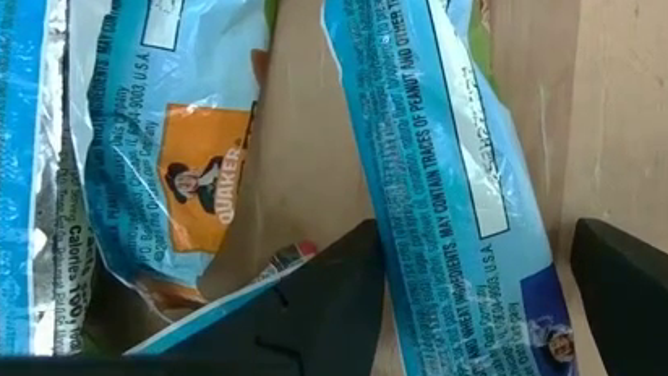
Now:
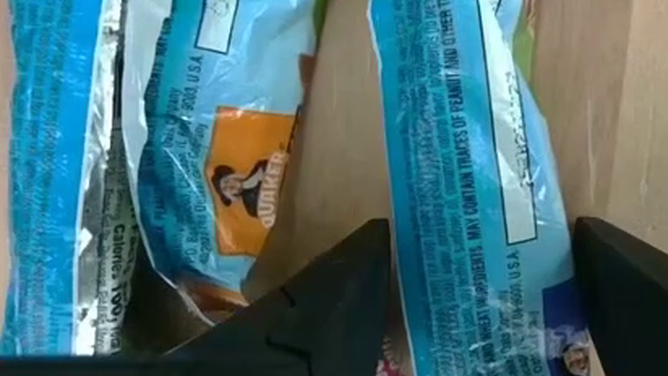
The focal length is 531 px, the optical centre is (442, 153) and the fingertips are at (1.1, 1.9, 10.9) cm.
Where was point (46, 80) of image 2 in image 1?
out of view
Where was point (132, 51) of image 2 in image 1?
[76, 49]
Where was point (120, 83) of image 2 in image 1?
[67, 83]
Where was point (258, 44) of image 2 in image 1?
[207, 40]
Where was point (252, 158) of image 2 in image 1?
[206, 154]
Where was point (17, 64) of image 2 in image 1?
out of view
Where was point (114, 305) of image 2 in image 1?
[72, 306]
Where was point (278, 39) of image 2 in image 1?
[228, 35]
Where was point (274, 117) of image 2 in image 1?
[228, 113]
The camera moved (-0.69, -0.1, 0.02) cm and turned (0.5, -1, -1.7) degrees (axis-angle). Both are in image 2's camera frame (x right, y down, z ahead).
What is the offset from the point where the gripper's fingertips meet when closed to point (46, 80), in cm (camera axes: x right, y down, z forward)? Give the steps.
Same point in image 1: out of view, so can't triangulate
Depth: about 9.7 cm
Right of the camera = (x - centre x) * depth / focal length = (46 - 442) * 9.7 / 531 = -7.2 cm
Down from the camera = (y - centre y) * depth / focal length = (80 - 153) * 9.7 / 531 = -1.3 cm
Offset = (right, down, depth) - fingertips = (-7.2, -1.3, 9.7) - (1.1, 1.9, 10.9) = (-8.3, -3.2, -1.2) cm
Between the fingers? no
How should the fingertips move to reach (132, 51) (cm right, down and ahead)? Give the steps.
Same point in image 1: (76, 49)
Lens distortion: small
Without the rotation = (76, 49) rotated by (-0.5, 1, 1.7) degrees = (93, 44)
Disparity in x = 93 - 132 = -39 px
Pixels from centre = 93 - 442 = -349 px
Depth = (focal length * move right - pixels from centre * move ahead) / disparity = (531 * (-0.69) - (-349) * 0.02) / (-39) = (-366.39 - (-6.98)) / (-39) = -359.41 / (-39) = 9.2 cm
Right of the camera = (x - centre x) * depth / focal length = (132 - 442) * 9.2 / 531 = -5.4 cm
Down from the camera = (y - centre y) * depth / focal length = (51 - 153) * 9.2 / 531 = -1.8 cm
Offset = (right, down, depth) - fingertips = (-5.4, -1.8, 9.2) - (1.1, 1.9, 10.9) = (-6.5, -3.7, -1.7) cm
Between the fingers? no
